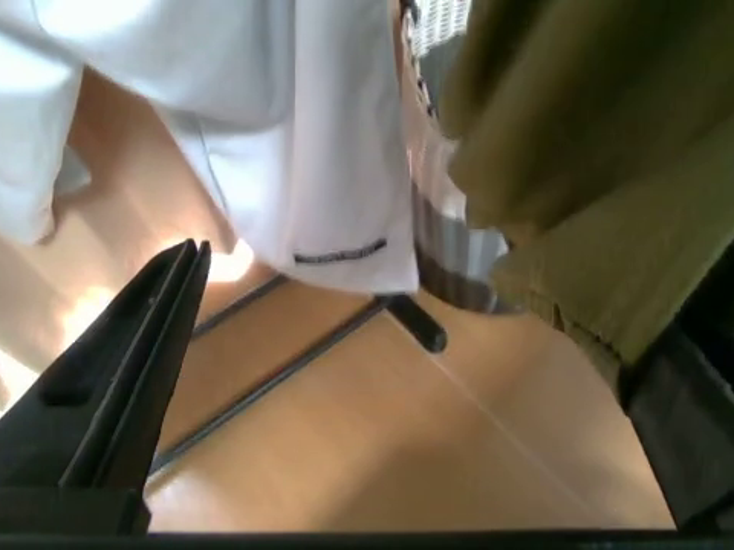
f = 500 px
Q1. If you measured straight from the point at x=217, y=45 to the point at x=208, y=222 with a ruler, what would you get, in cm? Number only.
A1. 54.5

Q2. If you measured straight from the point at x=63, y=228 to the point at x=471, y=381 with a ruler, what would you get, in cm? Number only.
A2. 65.6

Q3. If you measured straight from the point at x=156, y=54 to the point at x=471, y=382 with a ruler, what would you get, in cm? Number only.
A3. 62.2

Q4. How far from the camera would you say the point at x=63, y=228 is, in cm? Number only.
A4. 72.4

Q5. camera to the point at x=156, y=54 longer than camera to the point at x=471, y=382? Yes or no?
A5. No.

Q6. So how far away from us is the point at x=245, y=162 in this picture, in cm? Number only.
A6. 53.3

